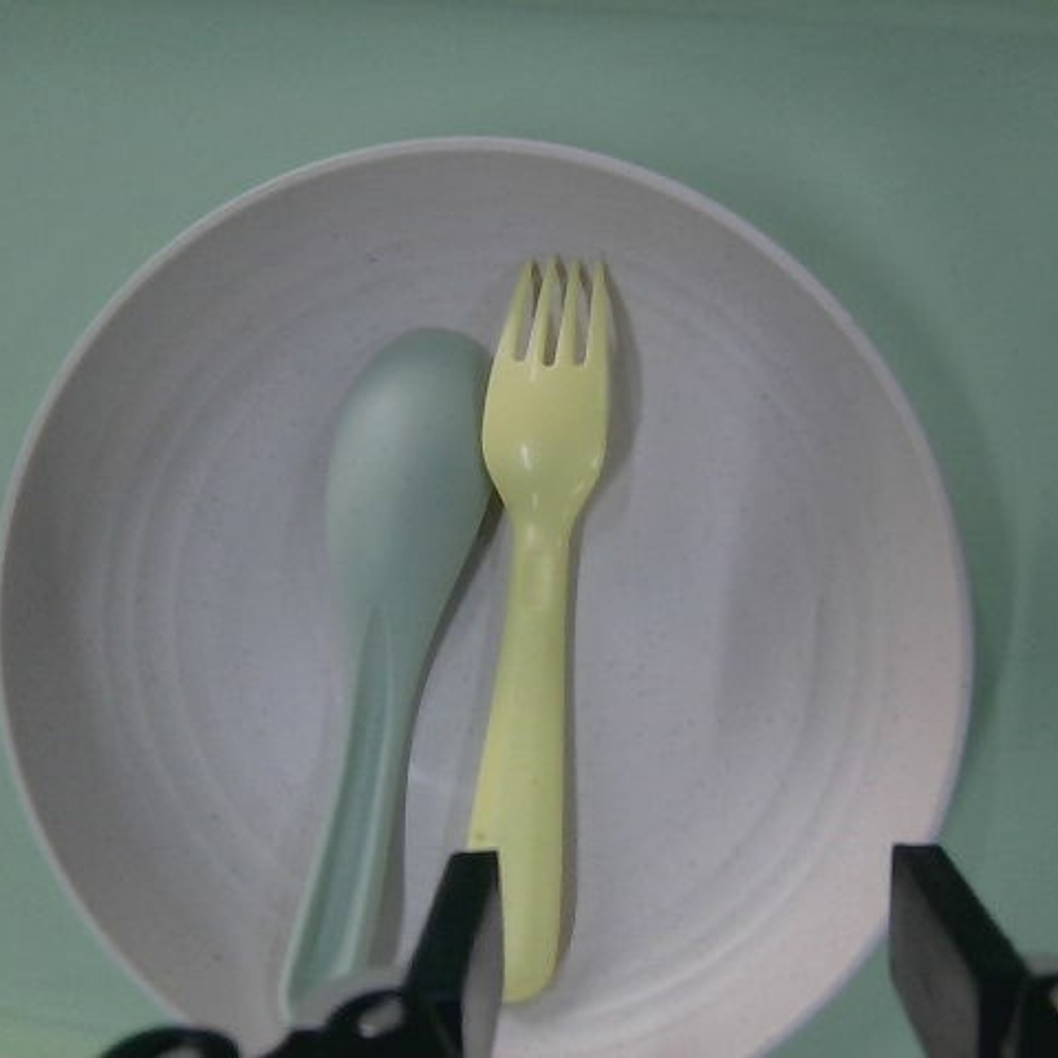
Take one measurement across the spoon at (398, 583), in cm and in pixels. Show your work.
True size ≈ 13.9 cm
Edge pixels: (365, 970), (421, 331)
Apparent size = √((421 - 365)² + (970 - 331)²) = 641 px
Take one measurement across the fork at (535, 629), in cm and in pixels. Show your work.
True size ≈ 15.7 cm
Edge pixels: (517, 1002), (553, 257)
Apparent size = √((553 - 517)² + (1002 - 257)²) = 746 px
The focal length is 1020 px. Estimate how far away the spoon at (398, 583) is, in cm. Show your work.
Distance from the camera = focal length × true size / apparent size = 1020 × 13.9 / 641 = 22.1 cm
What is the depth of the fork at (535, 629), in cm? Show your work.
Distance from the camera = focal length × true size / apparent size = 1020 × 15.7 / 746 = 21.5 cm
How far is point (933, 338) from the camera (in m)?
0.22
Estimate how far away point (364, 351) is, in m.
0.22
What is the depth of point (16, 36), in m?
0.24
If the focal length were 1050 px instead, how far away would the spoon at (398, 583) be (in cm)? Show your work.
Distance from the camera = focal length × true size / apparent size = 1050 × 13.9 / 641 = 22.8 cm
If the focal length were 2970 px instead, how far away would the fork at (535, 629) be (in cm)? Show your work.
Distance from the camera = focal length × true size / apparent size = 2970 × 15.7 / 746 = 62.5 cm
